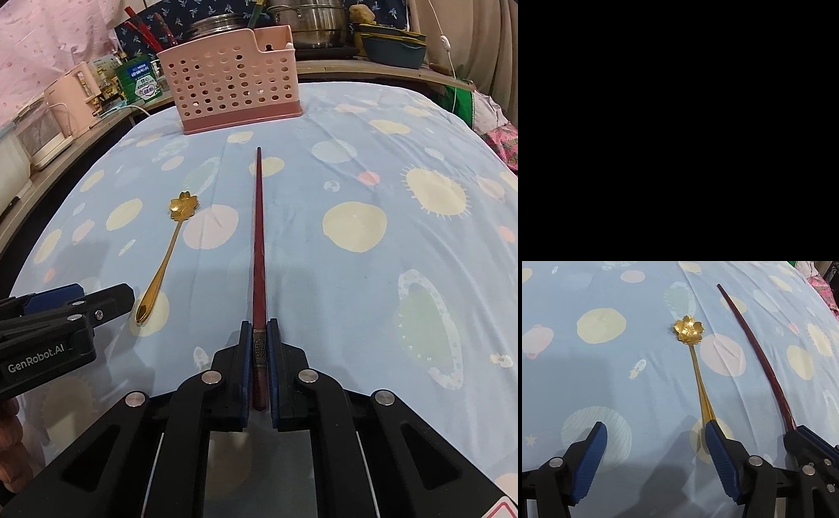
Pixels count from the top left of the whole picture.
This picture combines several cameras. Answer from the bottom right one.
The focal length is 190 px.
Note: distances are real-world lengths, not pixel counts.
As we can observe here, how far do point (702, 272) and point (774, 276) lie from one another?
185mm

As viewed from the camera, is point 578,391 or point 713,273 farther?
point 713,273

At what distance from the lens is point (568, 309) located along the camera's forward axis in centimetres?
15.9

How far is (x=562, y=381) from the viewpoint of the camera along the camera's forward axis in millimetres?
128

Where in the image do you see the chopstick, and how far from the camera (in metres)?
(763,357), 0.184 metres

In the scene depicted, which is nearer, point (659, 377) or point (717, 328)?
point (659, 377)

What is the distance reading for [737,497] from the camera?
71 mm

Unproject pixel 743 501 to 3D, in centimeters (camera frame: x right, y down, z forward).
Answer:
(2.8, 4.8, 7.0)

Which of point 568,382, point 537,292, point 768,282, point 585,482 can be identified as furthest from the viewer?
point 768,282

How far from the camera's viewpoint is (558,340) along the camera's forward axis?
142mm

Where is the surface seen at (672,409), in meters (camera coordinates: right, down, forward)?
(-0.006, 0.014, 0.140)

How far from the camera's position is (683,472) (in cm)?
12.1

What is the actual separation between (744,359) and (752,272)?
21.9 cm

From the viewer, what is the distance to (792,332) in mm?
222

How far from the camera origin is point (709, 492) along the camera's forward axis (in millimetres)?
118

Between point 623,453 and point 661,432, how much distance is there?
0.030 metres

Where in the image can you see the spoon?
[694,357]

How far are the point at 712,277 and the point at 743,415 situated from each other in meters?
0.195

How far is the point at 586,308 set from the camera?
0.165 meters
